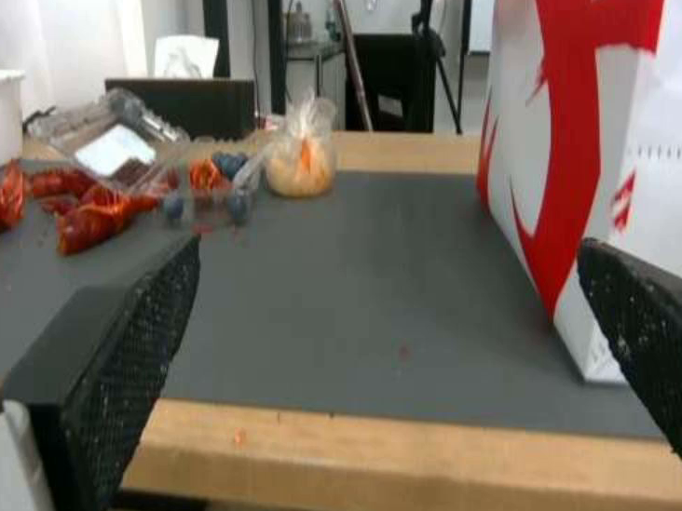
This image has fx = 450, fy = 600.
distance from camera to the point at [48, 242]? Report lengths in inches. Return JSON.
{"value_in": 16.2}
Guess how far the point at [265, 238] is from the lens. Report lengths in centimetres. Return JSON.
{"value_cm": 42.2}
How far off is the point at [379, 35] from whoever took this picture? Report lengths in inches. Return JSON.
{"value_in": 101.6}
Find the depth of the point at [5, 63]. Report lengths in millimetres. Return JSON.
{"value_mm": 880}
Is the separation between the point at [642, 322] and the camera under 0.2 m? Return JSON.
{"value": true}
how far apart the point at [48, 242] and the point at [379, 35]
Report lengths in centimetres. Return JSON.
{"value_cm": 241.8}
